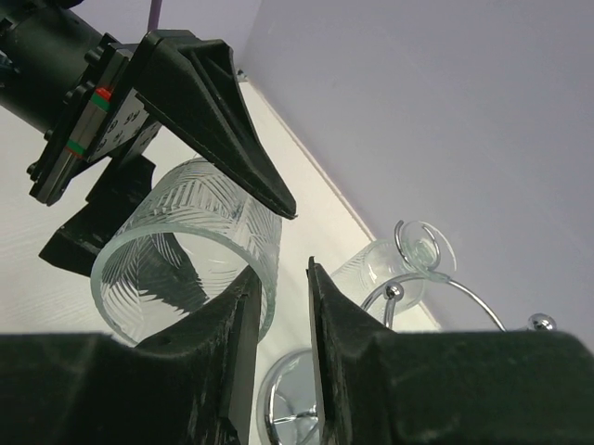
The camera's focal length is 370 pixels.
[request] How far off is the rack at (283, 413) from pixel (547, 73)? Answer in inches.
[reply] 18.3 in
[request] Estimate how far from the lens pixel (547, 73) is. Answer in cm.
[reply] 39.0 cm
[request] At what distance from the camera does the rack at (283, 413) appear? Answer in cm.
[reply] 39.1 cm
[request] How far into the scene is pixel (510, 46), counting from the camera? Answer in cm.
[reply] 40.6 cm
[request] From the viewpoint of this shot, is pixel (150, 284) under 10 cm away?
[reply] no
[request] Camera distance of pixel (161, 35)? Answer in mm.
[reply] 127 mm
